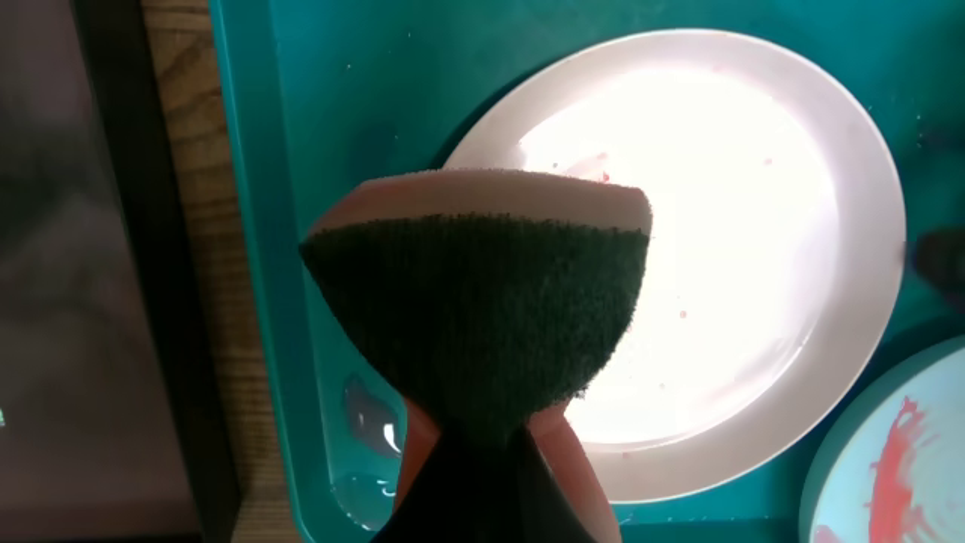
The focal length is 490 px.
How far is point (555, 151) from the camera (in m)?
0.18
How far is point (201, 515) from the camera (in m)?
0.20
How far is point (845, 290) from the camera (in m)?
0.21
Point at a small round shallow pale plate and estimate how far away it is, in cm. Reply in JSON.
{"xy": [695, 115], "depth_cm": 18.2}
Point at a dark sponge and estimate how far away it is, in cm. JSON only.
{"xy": [480, 300], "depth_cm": 8.7}
